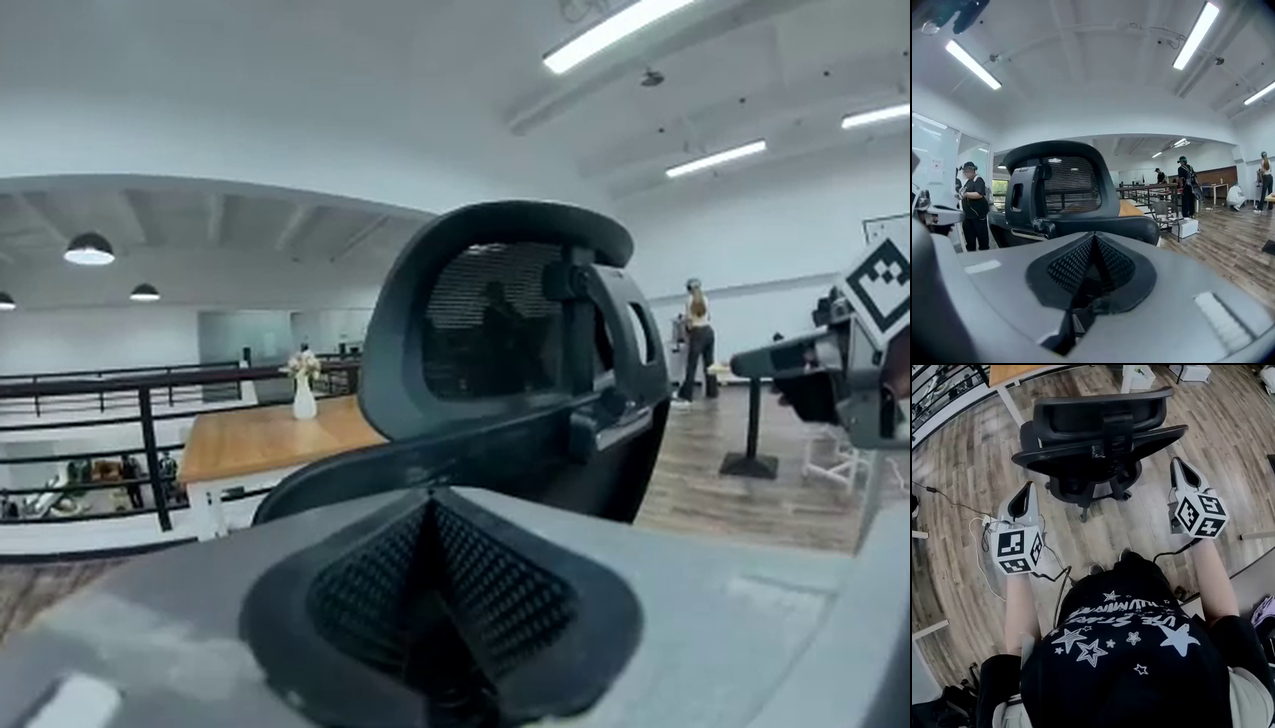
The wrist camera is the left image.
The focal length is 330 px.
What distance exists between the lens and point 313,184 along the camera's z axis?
1.973 metres

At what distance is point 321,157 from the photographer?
1996 millimetres

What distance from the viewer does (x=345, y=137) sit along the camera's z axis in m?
2.094

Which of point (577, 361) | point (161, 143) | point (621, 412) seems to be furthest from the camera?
point (161, 143)

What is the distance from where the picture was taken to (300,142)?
188.2cm

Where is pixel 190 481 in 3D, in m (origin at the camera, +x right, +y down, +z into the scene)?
(-0.740, 0.360, 0.768)

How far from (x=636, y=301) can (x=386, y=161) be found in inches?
105.75

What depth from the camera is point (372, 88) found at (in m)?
2.168

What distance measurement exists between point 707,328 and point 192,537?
588.1 centimetres

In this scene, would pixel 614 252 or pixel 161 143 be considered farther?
pixel 161 143

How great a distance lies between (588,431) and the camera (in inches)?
10.06

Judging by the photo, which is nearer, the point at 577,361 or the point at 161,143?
the point at 577,361

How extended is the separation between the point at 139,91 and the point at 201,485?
2.470 metres

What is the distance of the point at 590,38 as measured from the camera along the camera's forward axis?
4.414ft

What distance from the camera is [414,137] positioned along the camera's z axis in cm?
247.8

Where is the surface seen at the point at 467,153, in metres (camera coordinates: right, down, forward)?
(0.158, -2.059, 2.859)

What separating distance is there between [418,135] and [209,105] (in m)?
1.730

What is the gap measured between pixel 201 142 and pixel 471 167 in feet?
7.765

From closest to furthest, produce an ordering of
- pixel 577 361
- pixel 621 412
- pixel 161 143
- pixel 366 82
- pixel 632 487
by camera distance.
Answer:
pixel 621 412 → pixel 577 361 → pixel 632 487 → pixel 161 143 → pixel 366 82

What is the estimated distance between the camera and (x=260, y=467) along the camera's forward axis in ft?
3.077

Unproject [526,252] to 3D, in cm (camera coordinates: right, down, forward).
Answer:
(6.7, -10.1, 29.0)

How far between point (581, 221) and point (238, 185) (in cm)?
231.4
